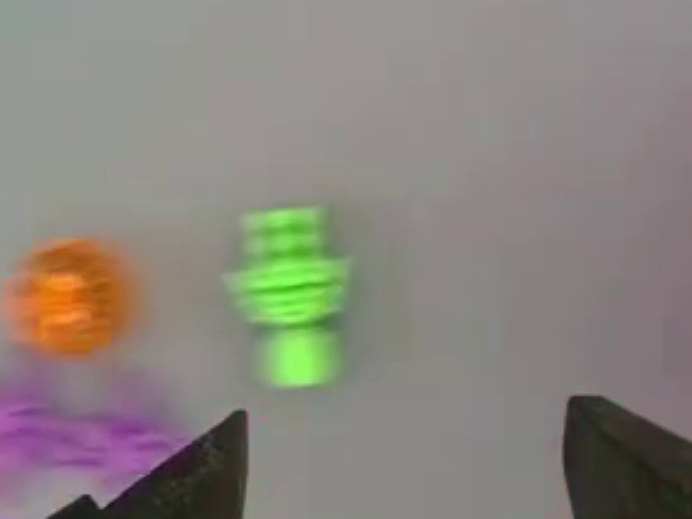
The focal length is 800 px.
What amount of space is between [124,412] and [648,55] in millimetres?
128

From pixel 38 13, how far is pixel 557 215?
113mm

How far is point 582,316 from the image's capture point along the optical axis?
161 millimetres

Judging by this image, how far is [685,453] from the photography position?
0.280ft

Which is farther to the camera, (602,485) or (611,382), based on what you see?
(611,382)

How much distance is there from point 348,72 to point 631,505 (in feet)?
0.341

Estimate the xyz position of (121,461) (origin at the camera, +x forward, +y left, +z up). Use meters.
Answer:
(0.165, 0.047, -0.043)

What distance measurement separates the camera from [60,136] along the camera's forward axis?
16.4cm

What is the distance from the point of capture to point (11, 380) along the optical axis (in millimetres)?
166

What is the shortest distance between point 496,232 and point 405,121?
2.9cm

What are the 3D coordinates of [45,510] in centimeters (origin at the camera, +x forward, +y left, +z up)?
(16.7, 6.5, -5.4)

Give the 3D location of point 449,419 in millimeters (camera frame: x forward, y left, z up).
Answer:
(163, -21, -33)

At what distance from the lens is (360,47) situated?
0.529ft

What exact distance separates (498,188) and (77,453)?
10.4cm

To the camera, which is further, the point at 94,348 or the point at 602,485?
the point at 94,348

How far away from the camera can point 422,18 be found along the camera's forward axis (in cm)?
16.1

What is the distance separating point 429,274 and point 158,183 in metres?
0.058

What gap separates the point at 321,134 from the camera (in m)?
0.162

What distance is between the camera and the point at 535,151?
160 millimetres

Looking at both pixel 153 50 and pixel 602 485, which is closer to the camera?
pixel 602 485

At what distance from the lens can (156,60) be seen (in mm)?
163
